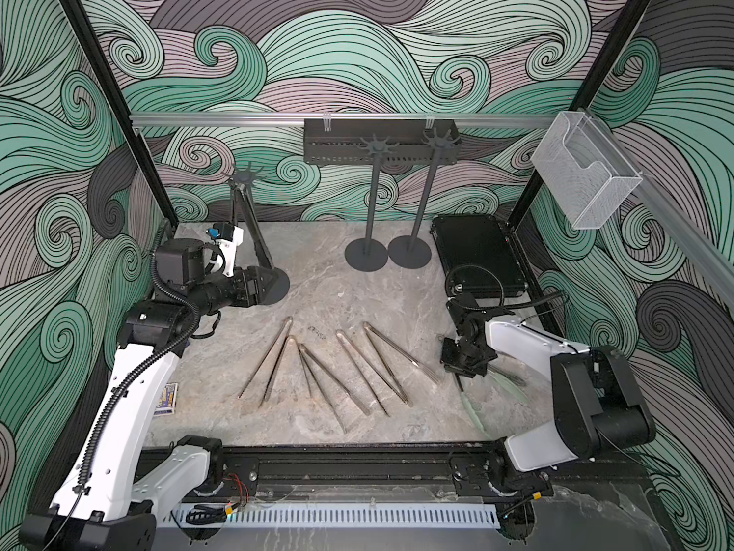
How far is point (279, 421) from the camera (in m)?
0.825
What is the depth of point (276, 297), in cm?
104.7
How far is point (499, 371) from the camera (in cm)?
88.6
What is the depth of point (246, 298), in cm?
60.1
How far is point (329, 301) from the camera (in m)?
1.038
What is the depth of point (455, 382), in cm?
87.7
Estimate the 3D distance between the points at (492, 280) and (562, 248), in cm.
35.6
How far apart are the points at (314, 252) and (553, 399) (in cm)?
78.6
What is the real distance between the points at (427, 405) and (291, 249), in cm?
61.3
